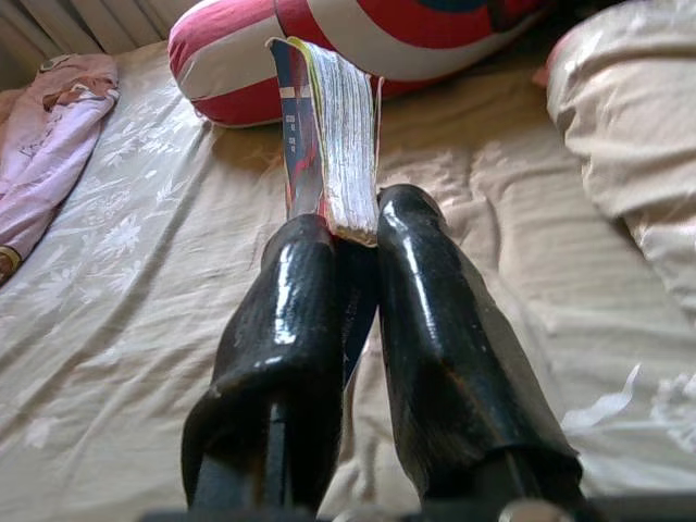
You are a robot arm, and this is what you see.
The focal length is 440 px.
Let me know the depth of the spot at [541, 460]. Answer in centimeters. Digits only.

6.5

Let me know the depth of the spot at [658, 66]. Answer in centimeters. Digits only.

37.3

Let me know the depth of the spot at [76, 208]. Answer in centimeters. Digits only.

75.7

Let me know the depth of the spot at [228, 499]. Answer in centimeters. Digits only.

6.1

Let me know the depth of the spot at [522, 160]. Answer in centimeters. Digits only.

49.4

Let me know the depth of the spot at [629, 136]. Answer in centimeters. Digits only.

36.3

